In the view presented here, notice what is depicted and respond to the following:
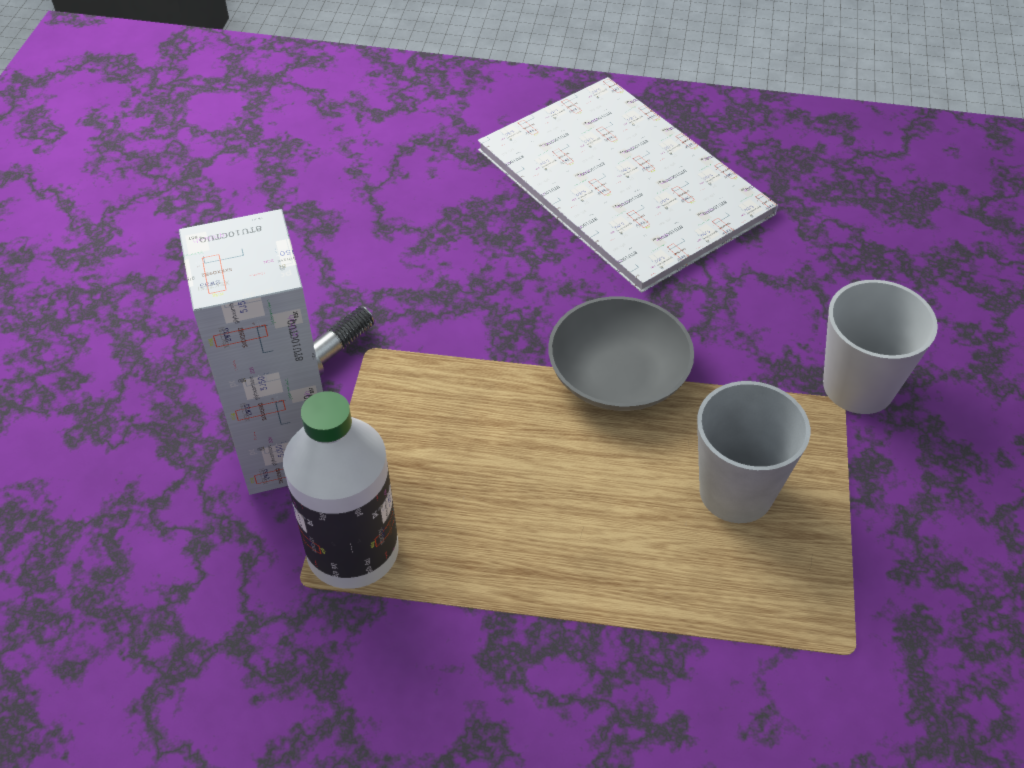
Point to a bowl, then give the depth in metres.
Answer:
(621, 353), 0.968 metres

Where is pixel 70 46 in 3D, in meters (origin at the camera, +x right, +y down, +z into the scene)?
(-0.461, -0.353, 1.244)

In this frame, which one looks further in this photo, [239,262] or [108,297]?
[108,297]

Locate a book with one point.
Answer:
(627, 182)

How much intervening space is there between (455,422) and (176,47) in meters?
0.581

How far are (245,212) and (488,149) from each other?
23.3 cm

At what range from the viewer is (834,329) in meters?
0.881

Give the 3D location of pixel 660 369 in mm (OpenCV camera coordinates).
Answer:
(119, -12, 955)

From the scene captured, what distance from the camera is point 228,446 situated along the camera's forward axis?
3.004 feet

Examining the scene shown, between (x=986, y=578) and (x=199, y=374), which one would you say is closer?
(x=986, y=578)

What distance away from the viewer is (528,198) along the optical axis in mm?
1094

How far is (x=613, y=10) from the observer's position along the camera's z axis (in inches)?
97.17

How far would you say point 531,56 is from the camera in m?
2.368

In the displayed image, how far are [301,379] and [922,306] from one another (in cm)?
46.6

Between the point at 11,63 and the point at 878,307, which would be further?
the point at 11,63

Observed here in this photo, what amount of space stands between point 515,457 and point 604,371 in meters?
0.109

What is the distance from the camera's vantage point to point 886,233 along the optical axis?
1064 mm

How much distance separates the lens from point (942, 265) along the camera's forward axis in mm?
1039

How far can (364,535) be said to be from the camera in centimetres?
79.0
